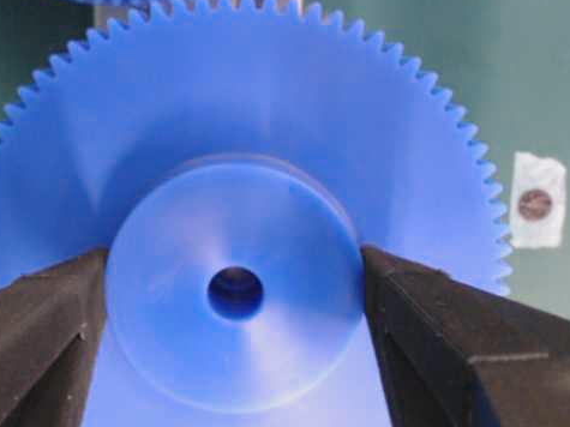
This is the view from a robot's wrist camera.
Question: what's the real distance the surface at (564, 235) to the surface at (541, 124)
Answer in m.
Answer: 0.040

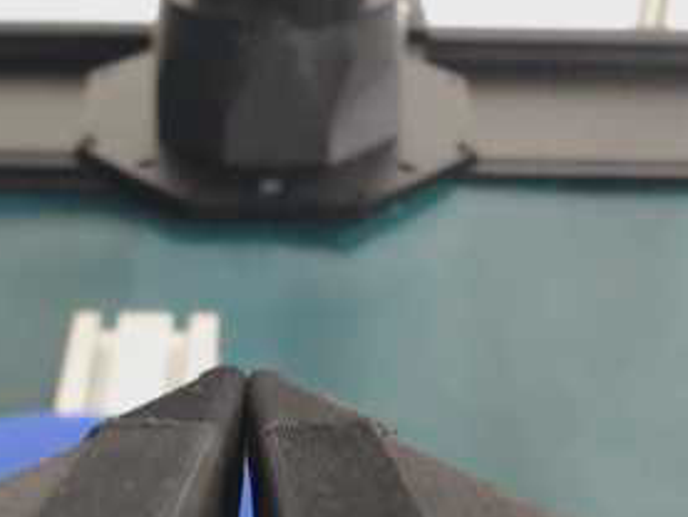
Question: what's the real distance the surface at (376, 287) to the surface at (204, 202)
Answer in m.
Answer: 0.089

